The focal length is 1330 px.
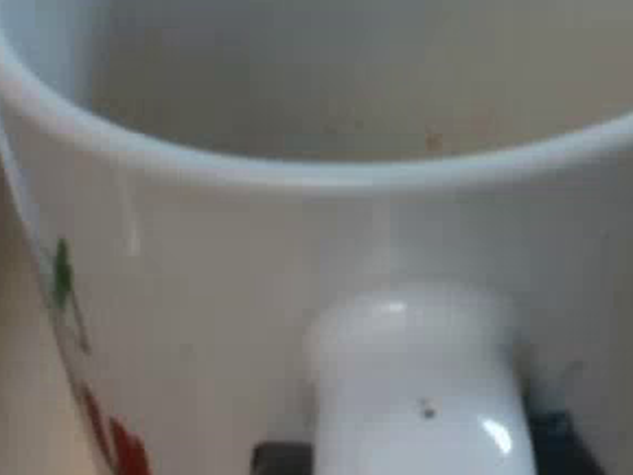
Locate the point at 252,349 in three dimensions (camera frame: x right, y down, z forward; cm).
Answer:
(-0.6, 1.0, 12.4)

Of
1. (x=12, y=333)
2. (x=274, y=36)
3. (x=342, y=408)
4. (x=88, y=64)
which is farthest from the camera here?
(x=12, y=333)

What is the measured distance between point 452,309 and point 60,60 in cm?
5.9

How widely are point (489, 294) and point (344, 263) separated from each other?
0.014 m

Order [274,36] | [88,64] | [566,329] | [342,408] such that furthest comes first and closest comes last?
[274,36] → [88,64] → [566,329] → [342,408]

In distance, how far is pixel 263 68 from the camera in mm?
187

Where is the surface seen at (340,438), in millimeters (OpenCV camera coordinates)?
(2, 15, 101)

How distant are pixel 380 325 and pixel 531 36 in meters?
0.082

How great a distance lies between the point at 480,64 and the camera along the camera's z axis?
189 millimetres

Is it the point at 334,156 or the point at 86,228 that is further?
the point at 334,156

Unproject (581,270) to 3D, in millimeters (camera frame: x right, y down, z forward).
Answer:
(25, 3, 123)

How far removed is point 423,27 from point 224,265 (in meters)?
0.080

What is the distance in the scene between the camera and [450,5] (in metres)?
0.185

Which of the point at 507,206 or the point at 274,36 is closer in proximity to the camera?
the point at 507,206

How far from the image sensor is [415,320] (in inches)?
4.45

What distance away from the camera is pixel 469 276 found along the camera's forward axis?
11.8cm

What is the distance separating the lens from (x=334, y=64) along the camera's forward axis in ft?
0.627

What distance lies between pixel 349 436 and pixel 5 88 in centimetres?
4.9

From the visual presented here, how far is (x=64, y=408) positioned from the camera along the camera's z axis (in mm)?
225

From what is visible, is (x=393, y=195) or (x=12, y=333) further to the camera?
(x=12, y=333)

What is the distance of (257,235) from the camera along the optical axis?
0.116m

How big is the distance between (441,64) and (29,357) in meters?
0.091

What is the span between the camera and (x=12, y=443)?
8.66 inches
